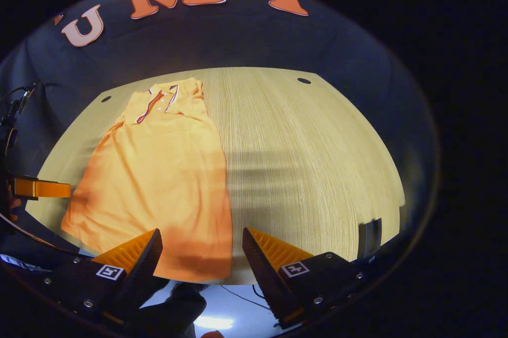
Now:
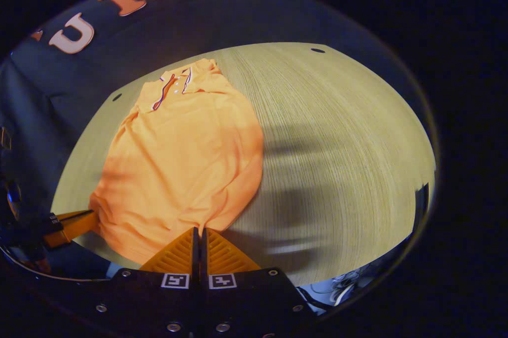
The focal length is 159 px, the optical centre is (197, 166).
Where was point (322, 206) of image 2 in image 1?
[254, 224]
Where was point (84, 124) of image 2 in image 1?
[70, 118]
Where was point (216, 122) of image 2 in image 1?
[186, 146]
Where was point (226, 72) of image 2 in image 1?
[207, 96]
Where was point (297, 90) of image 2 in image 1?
[263, 126]
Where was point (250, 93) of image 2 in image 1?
[221, 123]
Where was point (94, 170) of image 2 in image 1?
[76, 168]
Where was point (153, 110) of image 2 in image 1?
[136, 123]
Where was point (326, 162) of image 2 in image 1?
[266, 191]
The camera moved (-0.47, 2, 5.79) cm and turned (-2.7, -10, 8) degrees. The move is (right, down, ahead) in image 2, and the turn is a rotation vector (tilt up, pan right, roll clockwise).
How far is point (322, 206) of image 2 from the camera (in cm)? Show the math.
Same point in image 1: (254, 224)
Lens distortion: too large to triangulate
Estimated depth ≈ 11.7 cm
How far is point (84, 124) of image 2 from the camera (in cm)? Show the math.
Same point in image 1: (70, 118)
Lens distortion: too large to triangulate
Estimated depth ≈ 74.6 cm
